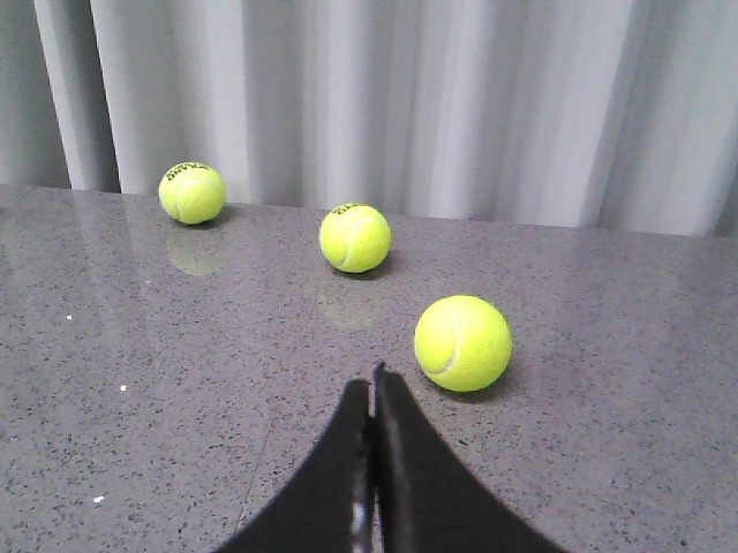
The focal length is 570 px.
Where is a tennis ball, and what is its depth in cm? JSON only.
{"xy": [462, 333], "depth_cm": 36.9}
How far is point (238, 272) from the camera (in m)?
0.537
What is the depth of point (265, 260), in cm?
56.1
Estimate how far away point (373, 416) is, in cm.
9.7
